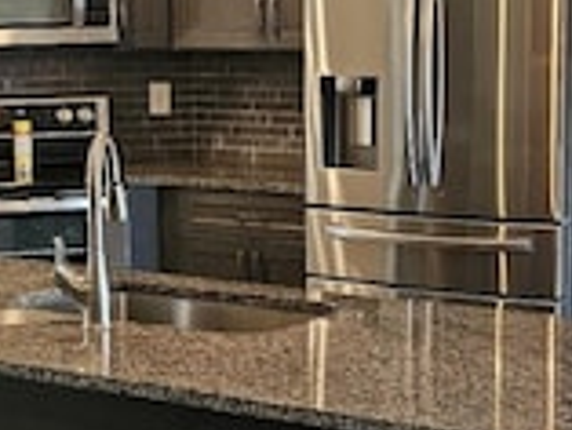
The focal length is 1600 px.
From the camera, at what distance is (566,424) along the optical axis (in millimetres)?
2326

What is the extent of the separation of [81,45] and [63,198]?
2.07 feet

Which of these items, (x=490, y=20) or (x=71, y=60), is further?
(x=71, y=60)

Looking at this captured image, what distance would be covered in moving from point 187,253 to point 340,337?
2.88m

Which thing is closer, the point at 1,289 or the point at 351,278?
the point at 1,289

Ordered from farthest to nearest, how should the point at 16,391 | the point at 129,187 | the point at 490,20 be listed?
1. the point at 129,187
2. the point at 490,20
3. the point at 16,391

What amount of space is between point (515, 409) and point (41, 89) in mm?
4145

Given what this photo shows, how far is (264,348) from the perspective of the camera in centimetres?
283

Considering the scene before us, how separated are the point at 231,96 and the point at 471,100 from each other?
179 cm

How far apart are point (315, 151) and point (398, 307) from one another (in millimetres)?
1818

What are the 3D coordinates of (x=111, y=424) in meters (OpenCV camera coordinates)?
(-0.32, 0.38, 2.92)

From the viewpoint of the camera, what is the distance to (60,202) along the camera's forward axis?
219 inches

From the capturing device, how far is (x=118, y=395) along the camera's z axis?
2.85 meters

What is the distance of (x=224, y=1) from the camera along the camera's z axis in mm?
5789

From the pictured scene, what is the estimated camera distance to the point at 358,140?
4933 millimetres

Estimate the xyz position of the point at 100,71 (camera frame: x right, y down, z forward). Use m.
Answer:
(-0.74, -0.57, 6.33)

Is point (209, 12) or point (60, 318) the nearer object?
point (60, 318)

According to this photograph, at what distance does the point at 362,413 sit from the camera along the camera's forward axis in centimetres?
239

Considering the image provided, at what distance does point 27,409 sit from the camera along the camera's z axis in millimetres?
3023

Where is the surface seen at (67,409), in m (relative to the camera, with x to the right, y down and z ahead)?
(-0.41, 0.36, 2.97)

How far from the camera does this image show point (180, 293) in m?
3.43

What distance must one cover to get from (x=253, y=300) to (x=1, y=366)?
0.72 meters

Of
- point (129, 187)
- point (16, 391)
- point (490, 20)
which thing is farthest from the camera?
point (129, 187)
